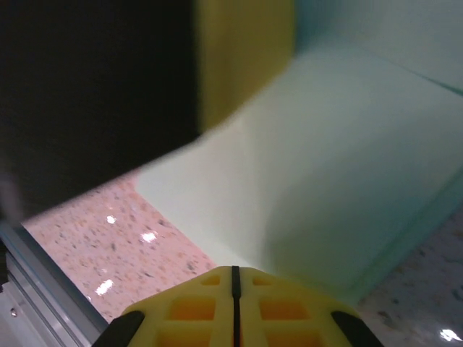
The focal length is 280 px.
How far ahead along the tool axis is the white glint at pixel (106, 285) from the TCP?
About 5.7cm.
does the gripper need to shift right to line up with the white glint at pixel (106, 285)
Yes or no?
No
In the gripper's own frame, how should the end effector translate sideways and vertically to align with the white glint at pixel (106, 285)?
7.9cm to the left / 6.5cm down.
